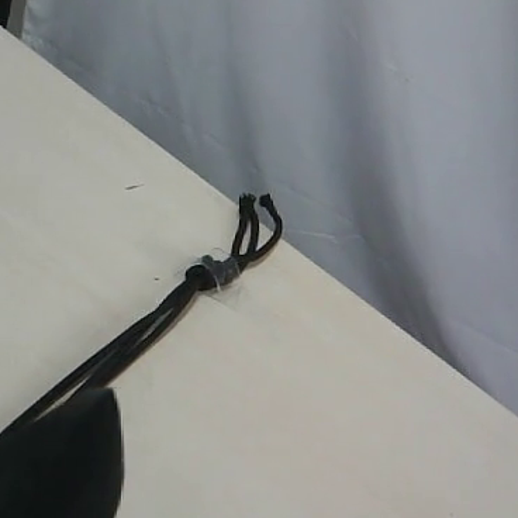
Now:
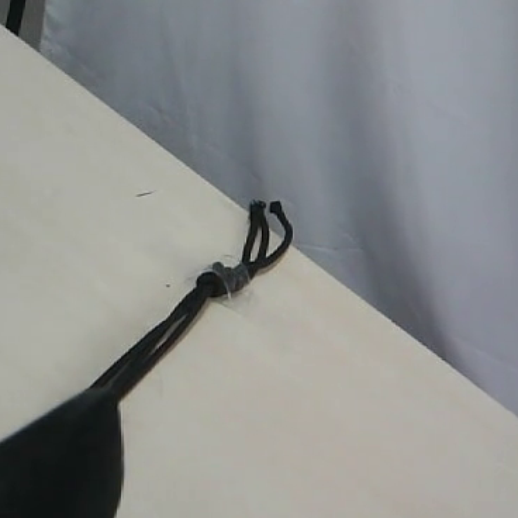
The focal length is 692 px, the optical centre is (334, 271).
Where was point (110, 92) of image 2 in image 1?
[101, 85]
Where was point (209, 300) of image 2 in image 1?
[197, 293]
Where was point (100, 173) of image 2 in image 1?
[87, 166]
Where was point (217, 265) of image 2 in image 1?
[206, 258]
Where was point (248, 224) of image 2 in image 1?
[238, 217]
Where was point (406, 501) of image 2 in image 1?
[398, 493]
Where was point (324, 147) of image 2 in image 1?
[316, 137]
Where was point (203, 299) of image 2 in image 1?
[192, 292]
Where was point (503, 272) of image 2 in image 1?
[498, 262]
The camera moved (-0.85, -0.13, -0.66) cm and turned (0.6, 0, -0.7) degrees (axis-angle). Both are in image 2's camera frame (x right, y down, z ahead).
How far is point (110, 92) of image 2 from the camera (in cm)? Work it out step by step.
Same point in image 1: (101, 85)
Lens distortion: small
Without the rotation = (101, 85) rotated by (-0.6, 0, 0.7) degrees = (104, 90)
Parallax in x = 104 - 110 = -6 px, too small to triangulate
Depth by eye ≈ 111.7 cm
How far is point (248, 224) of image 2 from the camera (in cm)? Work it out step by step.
Same point in image 1: (238, 217)
Lens distortion: small
Without the rotation = (238, 217) rotated by (-0.6, 0, 0.7) degrees = (239, 223)
Parallax in x = 239 - 248 = -9 px, too small to triangulate
Depth by eye ≈ 68.6 cm
